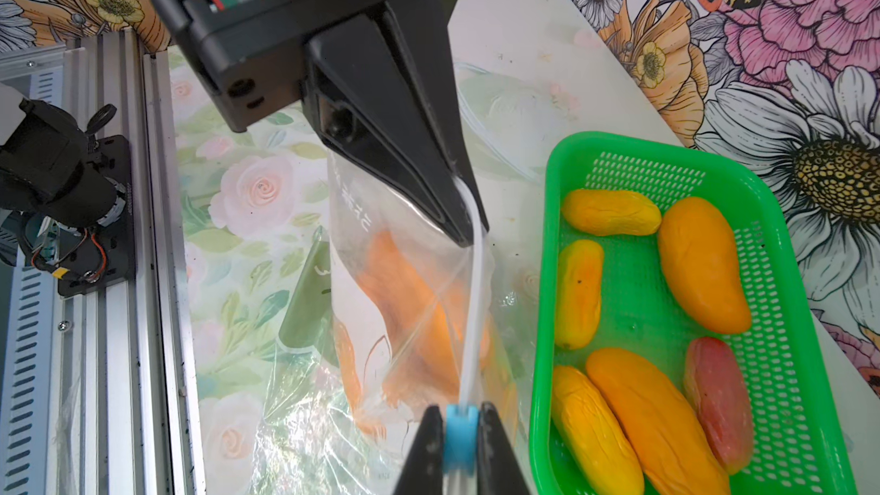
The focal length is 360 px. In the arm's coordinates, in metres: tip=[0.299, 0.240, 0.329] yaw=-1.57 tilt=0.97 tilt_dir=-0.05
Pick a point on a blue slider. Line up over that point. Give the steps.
Blue slider: at (461, 439)
Going straight down, the gripper lands at: (460, 419)
Error right in the image ≈ -0.001 m
Error up in the image ≈ -0.004 m
Image right, in the arm's axes = (cos(yaw), sin(yaw)) = (cos(-1.57), sin(-1.57)) = (0.001, -1.000)
Image up, in the arm's axes = (-sin(yaw), cos(yaw)) = (1.000, 0.001)
Move = error right × image right + error up × image up = -0.001 × (0.001, -1.000) + (-0.004) × (1.000, 0.001) = (-0.004, 0.001) m
Goal = tip + move = (0.299, 0.240) + (-0.004, 0.001) = (0.295, 0.241) m
Length of the move = √((-0.004)² + 0.001²) = 0.004 m
Already lined up (within 0.02 m)? 0.004 < 0.02, so yes
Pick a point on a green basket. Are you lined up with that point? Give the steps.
Green basket: at (651, 146)
Going straight down, the gripper lands at: (460, 419)
Error right in the image ≈ 0.245 m
Error up in the image ≈ 0.274 m
Image right, in the arm's axes = (cos(yaw), sin(yaw)) = (cos(-1.57), sin(-1.57)) = (0.001, -1.000)
Image up, in the arm's axes = (-sin(yaw), cos(yaw)) = (1.000, 0.001)
Move = error right × image right + error up × image up = 0.245 × (0.001, -1.000) + 0.274 × (1.000, 0.001) = (0.274, -0.245) m
Goal = tip + move = (0.299, 0.240) + (0.274, -0.245) = (0.573, -0.005) m
Length of the move = √(0.274² + (-0.245)²) = 0.368 m
Lined up (within 0.02 m)? 0.368 ≥ 0.02, so no
